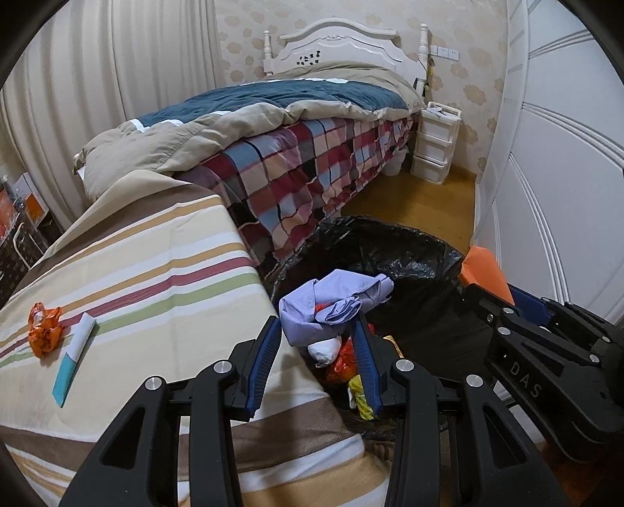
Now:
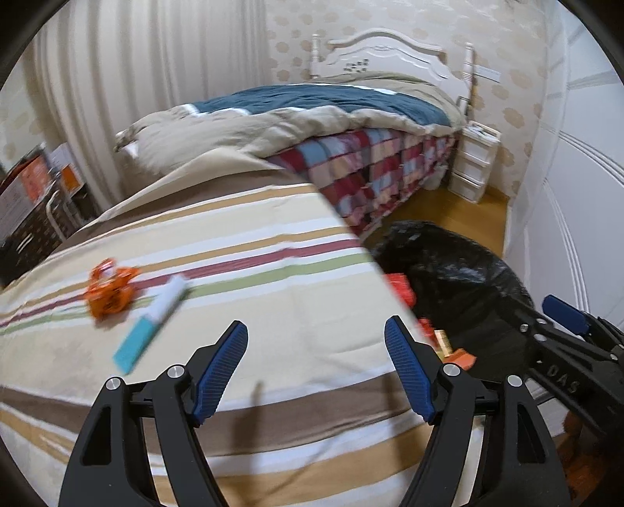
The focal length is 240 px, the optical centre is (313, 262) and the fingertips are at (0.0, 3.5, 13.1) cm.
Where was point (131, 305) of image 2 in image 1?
[61, 343]
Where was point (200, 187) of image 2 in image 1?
[120, 213]
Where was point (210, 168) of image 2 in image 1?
[125, 193]
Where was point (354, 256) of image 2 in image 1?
[240, 278]
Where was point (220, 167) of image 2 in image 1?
[134, 191]
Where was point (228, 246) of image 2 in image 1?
[131, 277]
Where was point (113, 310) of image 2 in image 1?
[47, 349]
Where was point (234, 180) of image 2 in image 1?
[150, 201]
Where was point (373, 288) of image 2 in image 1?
[254, 315]
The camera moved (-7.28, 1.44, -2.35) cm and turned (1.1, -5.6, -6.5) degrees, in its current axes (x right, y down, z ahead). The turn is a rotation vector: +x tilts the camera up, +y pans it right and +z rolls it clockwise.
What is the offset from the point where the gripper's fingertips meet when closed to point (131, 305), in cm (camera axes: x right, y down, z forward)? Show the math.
Same point in image 1: (61, 343)
Lens distortion: too large to triangulate
Depth ≈ 16.5 cm
Right of the camera ≈ -16.1 cm
Down from the camera ≈ 3.8 cm
Offset = (right, down, depth) − fingertips = (-16.1, 3.8, 16.5) − (0.0, 3.5, 13.1) = (-16.1, 0.3, 3.4) cm
Between the fingers? no
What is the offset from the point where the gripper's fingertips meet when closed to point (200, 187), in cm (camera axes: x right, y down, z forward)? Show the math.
Same point in image 1: (120, 213)
Lens distortion: too large to triangulate
Depth ≈ 28.0 cm
Right of the camera ≈ -14.8 cm
Down from the camera ≈ -9.9 cm
Offset = (right, down, depth) − fingertips = (-14.8, -9.9, 28.0) − (0.0, 3.5, 13.1) = (-14.8, -13.4, 14.9) cm
Between the fingers? no
